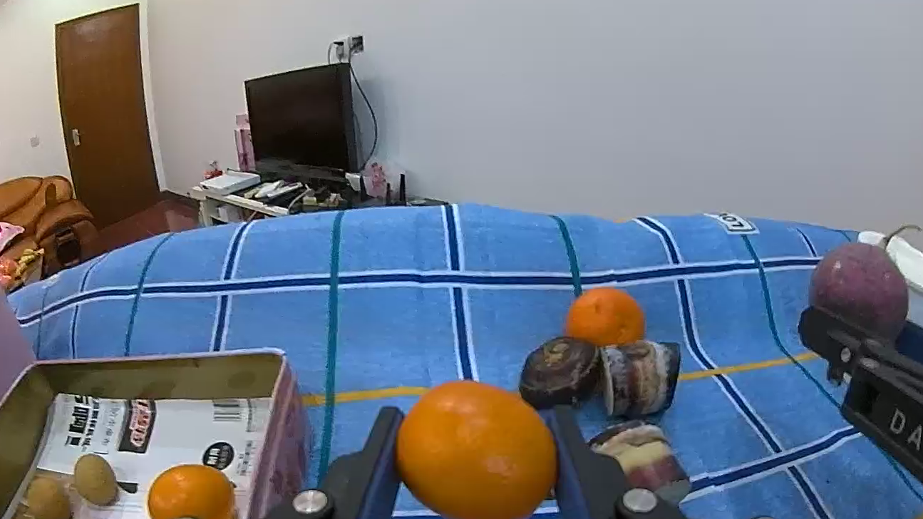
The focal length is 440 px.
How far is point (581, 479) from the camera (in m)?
0.09
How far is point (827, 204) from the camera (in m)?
0.85
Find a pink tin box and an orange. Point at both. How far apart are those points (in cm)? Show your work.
Pink tin box: pixel (256, 373), depth ≈ 19.9 cm
Orange: pixel (477, 460), depth ≈ 9.1 cm
Gap in the image plane ≈ 11.2 cm
Depth gap = 19.9 − 9.1 = 10.8 cm
Distance = √(gap in the image plane² + depth gap²) = √(11.2² + 10.8²) = 15.6 cm
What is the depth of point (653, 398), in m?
0.20
